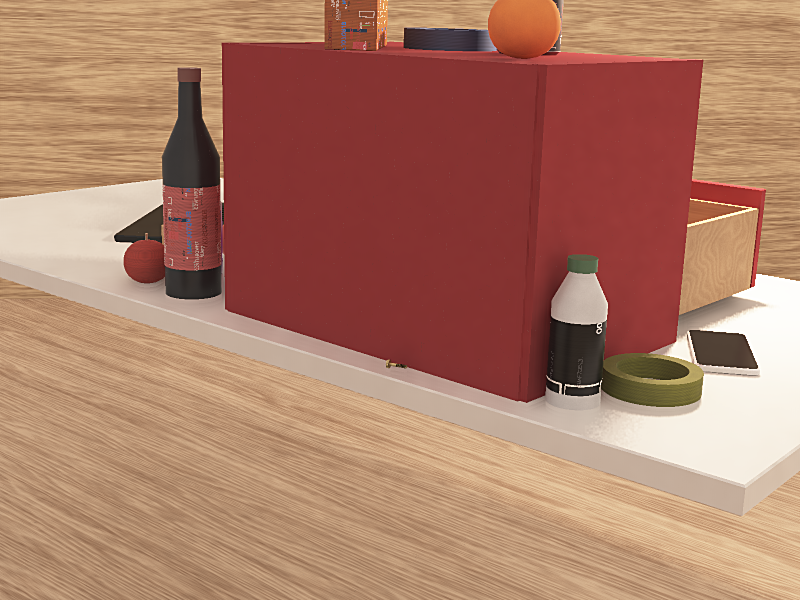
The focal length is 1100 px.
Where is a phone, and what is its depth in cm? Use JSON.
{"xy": [722, 352], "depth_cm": 128.4}
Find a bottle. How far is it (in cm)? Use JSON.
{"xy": [577, 338], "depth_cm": 108.9}
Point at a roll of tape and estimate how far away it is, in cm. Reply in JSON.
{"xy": [651, 388], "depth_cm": 112.0}
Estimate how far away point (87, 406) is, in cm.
286.3
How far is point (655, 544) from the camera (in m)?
2.209
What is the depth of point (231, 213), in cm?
138.5
